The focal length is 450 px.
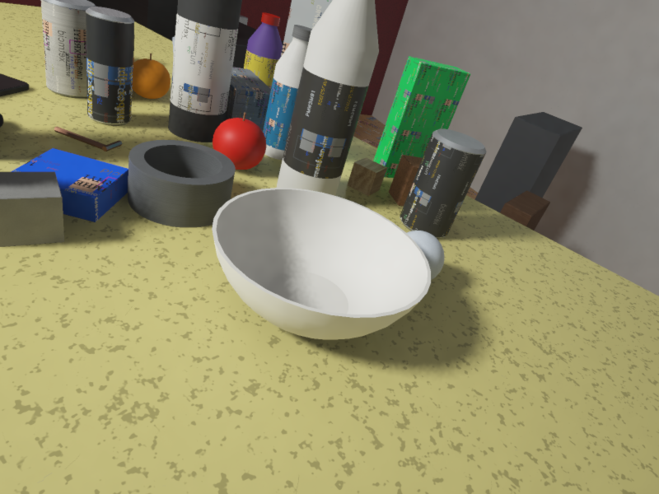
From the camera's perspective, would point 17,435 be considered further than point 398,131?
No

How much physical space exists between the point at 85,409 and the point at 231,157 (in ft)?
1.168

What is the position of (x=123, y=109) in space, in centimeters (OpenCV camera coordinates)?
(-27.0, -18.0, 59.4)

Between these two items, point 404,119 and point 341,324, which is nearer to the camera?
point 341,324

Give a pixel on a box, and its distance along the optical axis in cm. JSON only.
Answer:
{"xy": [419, 109], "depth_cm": 65.4}

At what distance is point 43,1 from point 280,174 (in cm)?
38.0

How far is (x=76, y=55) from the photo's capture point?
61.0cm

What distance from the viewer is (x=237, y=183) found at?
0.556 metres

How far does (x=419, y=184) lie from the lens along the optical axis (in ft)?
1.787

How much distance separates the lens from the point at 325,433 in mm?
293

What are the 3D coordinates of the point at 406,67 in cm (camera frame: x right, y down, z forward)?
(10.9, -25.4, 64.0)

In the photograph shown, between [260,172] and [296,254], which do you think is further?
[260,172]

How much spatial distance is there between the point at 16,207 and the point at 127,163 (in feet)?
0.625

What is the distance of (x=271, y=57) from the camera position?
30.19 inches

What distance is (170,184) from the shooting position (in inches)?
16.45

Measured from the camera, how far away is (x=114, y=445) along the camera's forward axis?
0.251 meters

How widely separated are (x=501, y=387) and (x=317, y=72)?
353 millimetres

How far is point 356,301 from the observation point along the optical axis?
0.409 meters

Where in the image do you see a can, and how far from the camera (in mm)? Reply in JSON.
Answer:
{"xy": [441, 182], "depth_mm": 525}
